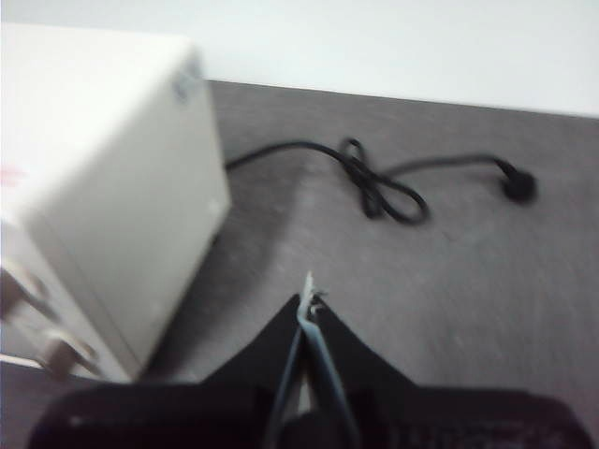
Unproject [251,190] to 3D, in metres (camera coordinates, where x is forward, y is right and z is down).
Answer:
(0.495, -0.065, -0.039)

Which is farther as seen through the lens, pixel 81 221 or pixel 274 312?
pixel 274 312

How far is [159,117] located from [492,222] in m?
0.35

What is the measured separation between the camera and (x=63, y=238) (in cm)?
21.0

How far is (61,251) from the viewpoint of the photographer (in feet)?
0.69

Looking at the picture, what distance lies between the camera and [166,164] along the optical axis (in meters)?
0.29

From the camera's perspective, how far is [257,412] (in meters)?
0.06

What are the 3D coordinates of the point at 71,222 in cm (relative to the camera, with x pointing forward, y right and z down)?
(21.4, -11.9, -0.1)

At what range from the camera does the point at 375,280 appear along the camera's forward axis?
15.69 inches

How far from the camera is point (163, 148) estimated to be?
0.28m

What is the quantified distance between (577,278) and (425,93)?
342mm

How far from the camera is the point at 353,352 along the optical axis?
0.09m

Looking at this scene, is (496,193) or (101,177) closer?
(101,177)

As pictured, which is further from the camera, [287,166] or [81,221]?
[287,166]

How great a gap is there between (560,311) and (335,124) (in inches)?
14.05

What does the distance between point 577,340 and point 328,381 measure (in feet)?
1.14

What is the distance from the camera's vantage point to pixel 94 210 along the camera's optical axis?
22.8 cm
